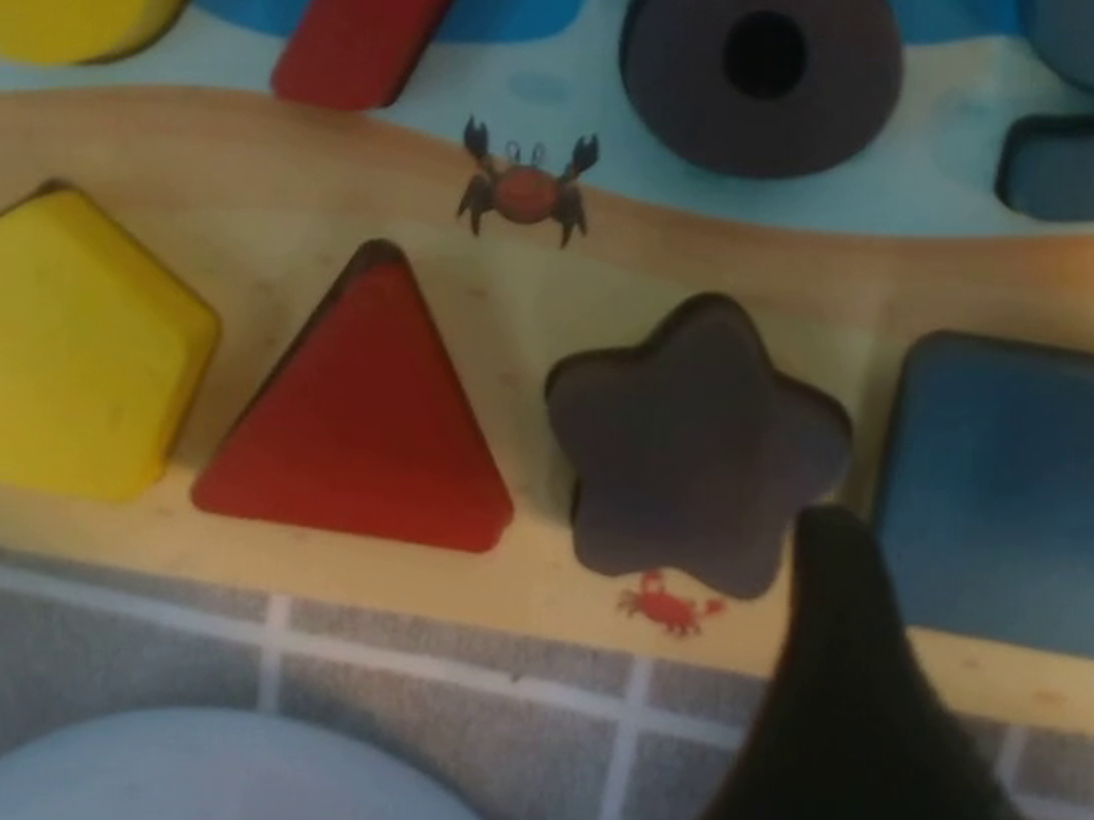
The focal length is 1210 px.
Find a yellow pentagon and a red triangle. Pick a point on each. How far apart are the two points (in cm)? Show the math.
Yellow pentagon: pixel (91, 341), depth ≈ 14.4 cm
Red triangle: pixel (363, 418), depth ≈ 14.6 cm
Gap across the image ≈ 3.3 cm
Depth gap = 14.6 - 14.4 = 0.2 cm
Total distance = sqrt(gap across the image^2 + depth gap^2) = sqrt(3.3^2 + 0.2^2) = 3.3 cm
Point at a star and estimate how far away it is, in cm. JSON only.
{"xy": [696, 442], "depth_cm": 14.2}
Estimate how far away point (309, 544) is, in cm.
15.7
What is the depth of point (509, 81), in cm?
13.8
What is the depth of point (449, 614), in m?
0.158
